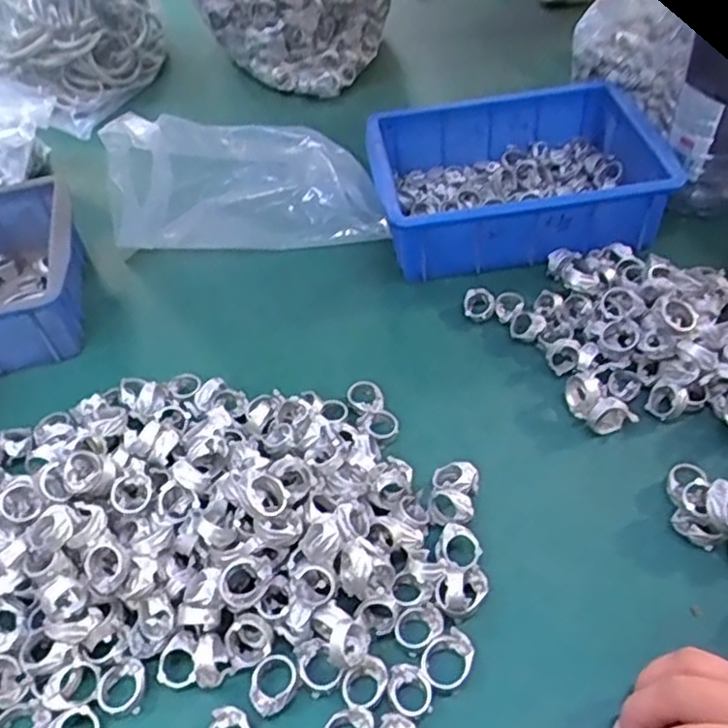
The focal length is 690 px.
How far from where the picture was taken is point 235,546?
0.418 m

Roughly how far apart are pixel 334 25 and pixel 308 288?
0.371 metres

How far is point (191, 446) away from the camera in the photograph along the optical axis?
470 mm

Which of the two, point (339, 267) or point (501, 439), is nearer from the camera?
point (501, 439)

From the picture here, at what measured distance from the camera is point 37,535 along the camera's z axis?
407mm

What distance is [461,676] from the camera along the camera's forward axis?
379 mm

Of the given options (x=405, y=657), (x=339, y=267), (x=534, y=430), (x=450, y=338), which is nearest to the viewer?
(x=405, y=657)

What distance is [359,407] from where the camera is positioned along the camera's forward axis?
50.7cm

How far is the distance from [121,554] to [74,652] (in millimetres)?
58

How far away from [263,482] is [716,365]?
0.324 metres

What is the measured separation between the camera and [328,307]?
594 millimetres

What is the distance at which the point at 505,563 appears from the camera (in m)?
0.426

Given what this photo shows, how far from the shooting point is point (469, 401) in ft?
1.698

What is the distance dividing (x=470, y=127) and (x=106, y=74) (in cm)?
47.7

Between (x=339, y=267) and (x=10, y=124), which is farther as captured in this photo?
(x=10, y=124)

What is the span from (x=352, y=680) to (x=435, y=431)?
0.180m

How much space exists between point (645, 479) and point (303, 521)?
232 millimetres

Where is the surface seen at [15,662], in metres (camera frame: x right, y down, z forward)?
(-0.197, 0.169, 0.391)

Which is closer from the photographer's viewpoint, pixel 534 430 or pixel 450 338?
pixel 534 430

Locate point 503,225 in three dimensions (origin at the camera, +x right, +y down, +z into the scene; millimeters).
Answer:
(115, -114, 569)

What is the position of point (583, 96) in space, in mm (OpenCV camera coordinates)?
(200, -244, 629)

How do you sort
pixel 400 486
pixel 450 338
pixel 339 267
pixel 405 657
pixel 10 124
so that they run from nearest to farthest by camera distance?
pixel 405 657, pixel 400 486, pixel 450 338, pixel 339 267, pixel 10 124

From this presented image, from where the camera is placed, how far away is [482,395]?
1.709 ft
